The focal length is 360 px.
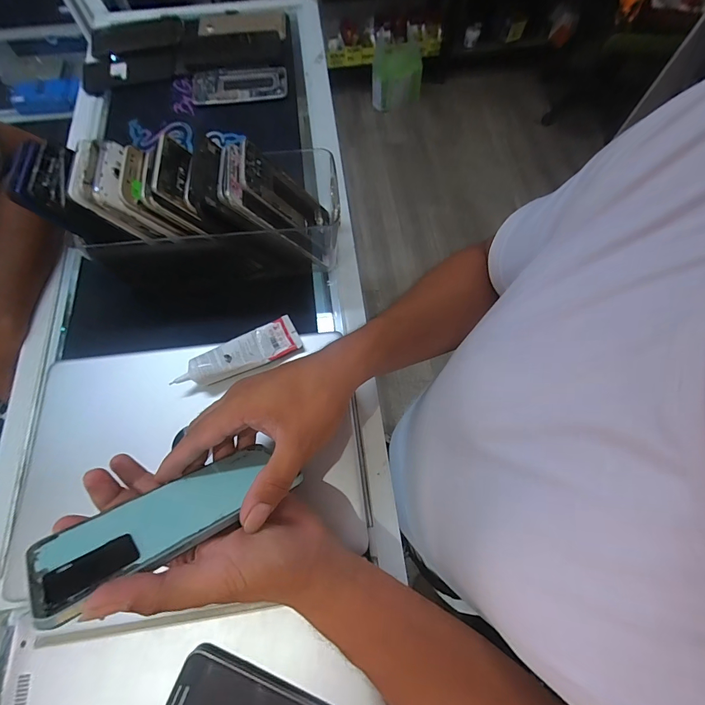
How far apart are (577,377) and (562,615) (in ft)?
0.393

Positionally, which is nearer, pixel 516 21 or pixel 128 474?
pixel 128 474

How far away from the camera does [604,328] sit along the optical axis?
187mm

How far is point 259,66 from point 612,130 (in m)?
1.898

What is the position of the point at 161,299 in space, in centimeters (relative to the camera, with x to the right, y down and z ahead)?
(-22.6, -6.3, 42.5)

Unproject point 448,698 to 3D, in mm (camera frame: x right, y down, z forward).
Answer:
(64, 230, 240)

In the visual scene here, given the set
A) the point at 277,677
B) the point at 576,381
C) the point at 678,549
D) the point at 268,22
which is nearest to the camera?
the point at 678,549

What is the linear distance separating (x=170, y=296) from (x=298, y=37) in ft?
1.644

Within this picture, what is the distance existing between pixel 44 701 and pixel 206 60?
79.0 centimetres

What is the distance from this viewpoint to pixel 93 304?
431 mm

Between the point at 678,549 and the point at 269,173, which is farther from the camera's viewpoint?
the point at 269,173

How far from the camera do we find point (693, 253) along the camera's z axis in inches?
6.64

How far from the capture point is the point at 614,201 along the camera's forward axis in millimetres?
208

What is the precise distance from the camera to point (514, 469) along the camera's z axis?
0.217 metres

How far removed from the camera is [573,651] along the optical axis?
0.578ft

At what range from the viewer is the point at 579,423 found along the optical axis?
184mm

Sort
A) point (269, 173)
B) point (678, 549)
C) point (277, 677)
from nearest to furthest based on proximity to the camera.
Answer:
point (678, 549) → point (277, 677) → point (269, 173)

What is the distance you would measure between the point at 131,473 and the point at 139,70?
0.638 meters

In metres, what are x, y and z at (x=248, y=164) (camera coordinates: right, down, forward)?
(-0.103, -0.187, 0.359)

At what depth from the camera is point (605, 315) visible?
189mm

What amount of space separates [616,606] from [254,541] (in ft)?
0.636

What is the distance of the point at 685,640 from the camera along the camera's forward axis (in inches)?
5.51

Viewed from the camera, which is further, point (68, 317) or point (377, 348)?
point (68, 317)
